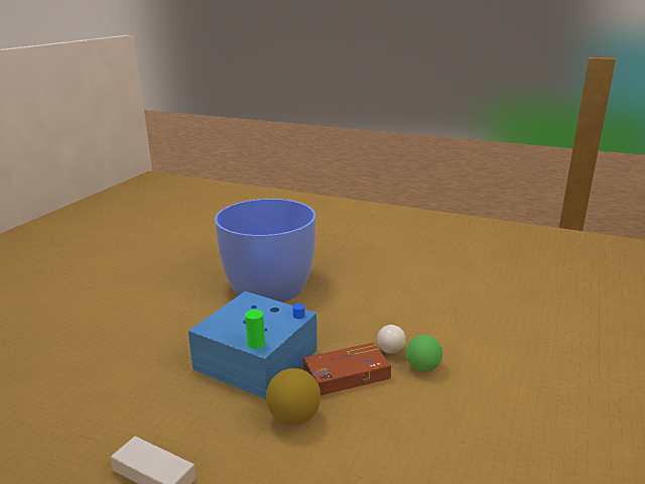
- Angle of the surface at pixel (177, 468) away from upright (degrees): 90°
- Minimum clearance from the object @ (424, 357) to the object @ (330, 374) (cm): 2.4 cm
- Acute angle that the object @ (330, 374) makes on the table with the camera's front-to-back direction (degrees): 71°
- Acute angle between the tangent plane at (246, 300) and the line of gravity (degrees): 90°
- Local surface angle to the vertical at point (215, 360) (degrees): 0°
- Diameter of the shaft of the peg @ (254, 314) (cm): 2.0 cm
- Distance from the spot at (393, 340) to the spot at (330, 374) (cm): 9.5 cm
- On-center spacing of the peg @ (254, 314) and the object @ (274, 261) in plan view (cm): 23.1 cm
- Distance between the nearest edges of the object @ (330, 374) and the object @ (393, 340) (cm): 0.7 cm
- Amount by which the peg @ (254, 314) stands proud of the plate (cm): 3.8 cm
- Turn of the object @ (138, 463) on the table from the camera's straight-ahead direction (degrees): 61°
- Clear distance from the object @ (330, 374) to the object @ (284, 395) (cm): 1.4 cm
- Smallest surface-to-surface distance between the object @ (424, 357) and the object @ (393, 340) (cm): 1.0 cm
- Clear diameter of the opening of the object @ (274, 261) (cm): 13.7 cm
